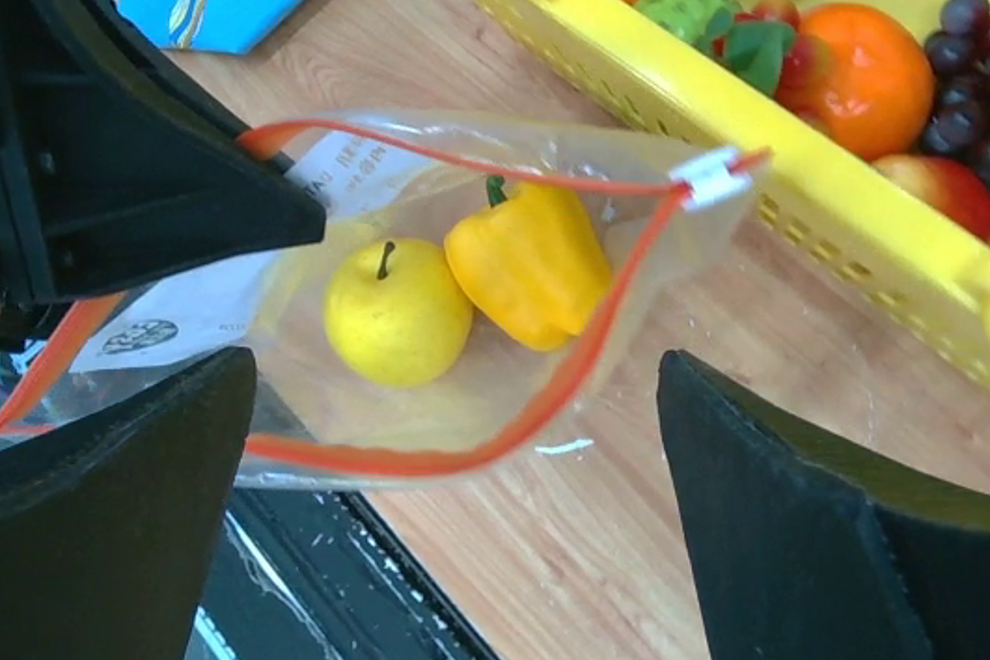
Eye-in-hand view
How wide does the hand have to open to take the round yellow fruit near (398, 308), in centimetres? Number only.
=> 7.1
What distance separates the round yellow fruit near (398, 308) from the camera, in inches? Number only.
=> 14.3
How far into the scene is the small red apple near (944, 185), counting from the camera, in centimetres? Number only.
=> 31.1
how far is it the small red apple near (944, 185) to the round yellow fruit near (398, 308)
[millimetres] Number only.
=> 254
